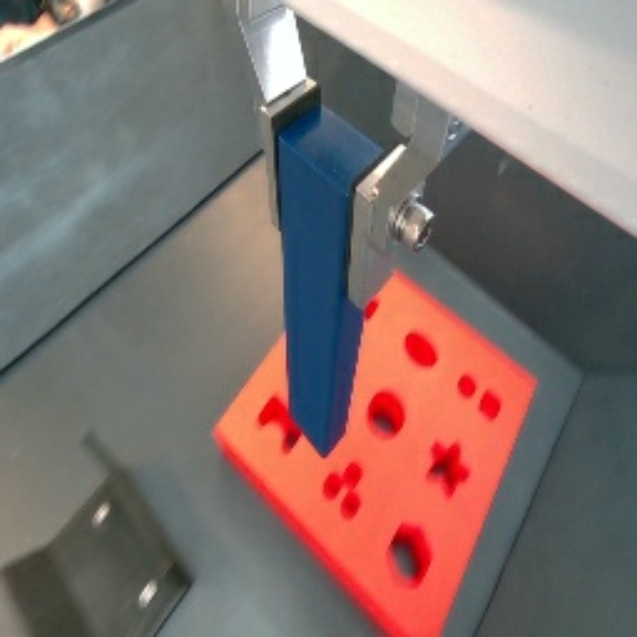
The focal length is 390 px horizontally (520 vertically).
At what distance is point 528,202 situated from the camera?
42.6 cm

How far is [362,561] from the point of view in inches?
12.64

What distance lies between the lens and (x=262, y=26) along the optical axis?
4.60 inches

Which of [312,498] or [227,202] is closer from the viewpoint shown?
[312,498]

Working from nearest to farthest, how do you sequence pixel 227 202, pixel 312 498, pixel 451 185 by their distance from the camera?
1. pixel 312 498
2. pixel 451 185
3. pixel 227 202

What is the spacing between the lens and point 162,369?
0.446 m

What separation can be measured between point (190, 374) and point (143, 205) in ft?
0.633

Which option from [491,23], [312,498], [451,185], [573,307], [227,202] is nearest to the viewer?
[491,23]

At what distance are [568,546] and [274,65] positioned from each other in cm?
38.6

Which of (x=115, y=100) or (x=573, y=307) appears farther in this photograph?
(x=115, y=100)

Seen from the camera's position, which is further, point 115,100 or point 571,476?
point 115,100

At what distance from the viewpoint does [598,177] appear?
0.063 meters

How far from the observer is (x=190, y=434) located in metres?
0.415

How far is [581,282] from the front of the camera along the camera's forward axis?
1.369 ft

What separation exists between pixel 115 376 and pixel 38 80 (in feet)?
0.908

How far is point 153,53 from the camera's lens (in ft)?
1.686

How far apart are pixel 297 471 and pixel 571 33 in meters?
0.326

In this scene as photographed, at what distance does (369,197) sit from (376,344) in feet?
0.996

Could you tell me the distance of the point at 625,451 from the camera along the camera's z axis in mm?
364

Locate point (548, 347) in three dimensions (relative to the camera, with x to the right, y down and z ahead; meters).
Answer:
(0.287, 0.026, 0.465)

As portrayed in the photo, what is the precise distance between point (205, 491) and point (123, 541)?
0.080 m

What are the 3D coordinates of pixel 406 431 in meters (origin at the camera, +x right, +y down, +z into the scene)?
(0.091, 0.081, 0.368)

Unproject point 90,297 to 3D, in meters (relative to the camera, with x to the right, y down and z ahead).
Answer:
(-0.277, -0.020, 0.484)
